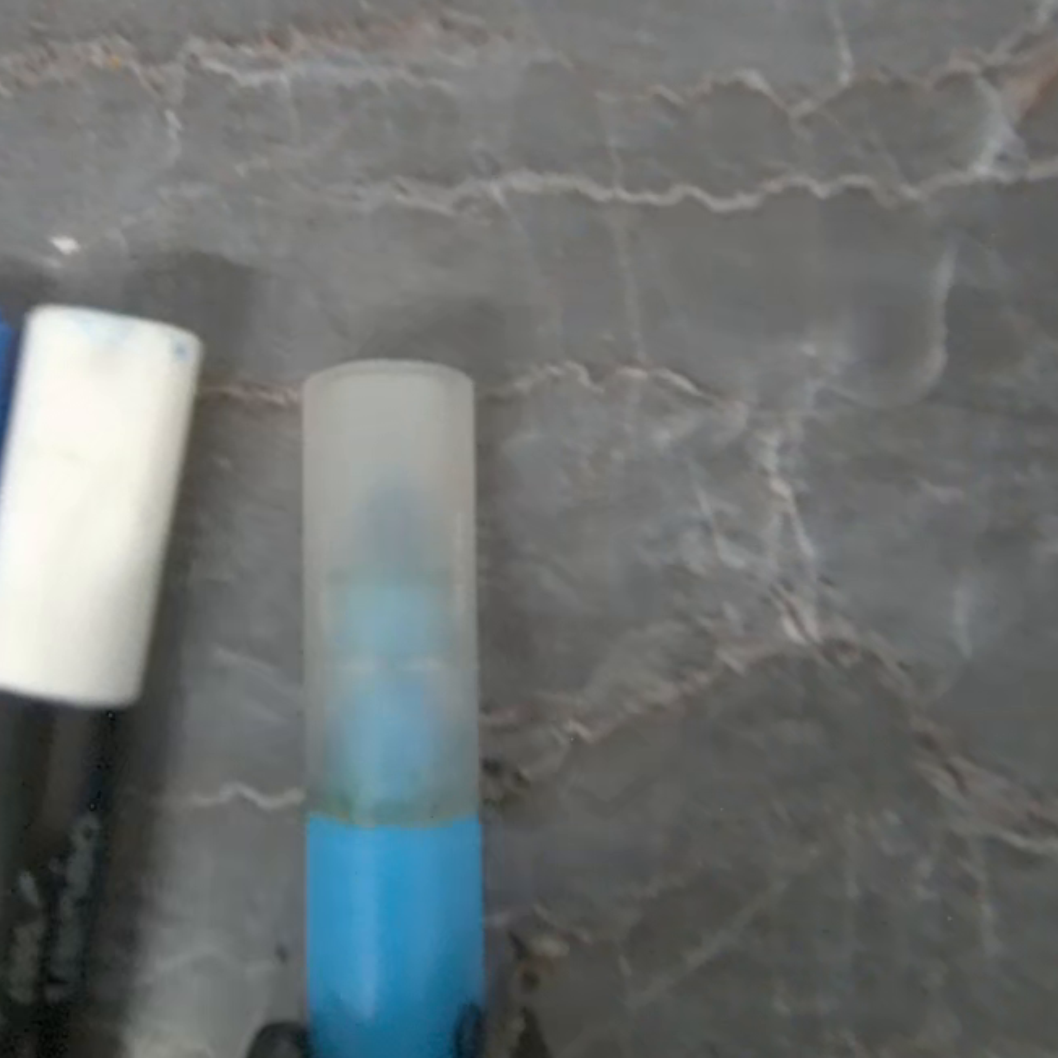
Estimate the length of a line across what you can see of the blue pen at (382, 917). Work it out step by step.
Actual span: about 1.4 cm
Edges: (306, 918), (480, 916)
Span in pixels = sqrt((480 - 306)^2 + (918 - 916)^2) = 174 px
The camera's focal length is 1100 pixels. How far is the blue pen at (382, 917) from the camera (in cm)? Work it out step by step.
Depth = focal length * actual span / span in pixels = 1100 * 1.4 / 174 = 8.9 cm
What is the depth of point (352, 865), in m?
0.09
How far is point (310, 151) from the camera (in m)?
0.11
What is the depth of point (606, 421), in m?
0.10
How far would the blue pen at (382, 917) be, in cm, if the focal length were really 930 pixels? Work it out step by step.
Depth = focal length * actual span / span in pixels = 930 * 1.4 / 174 = 7.5 cm
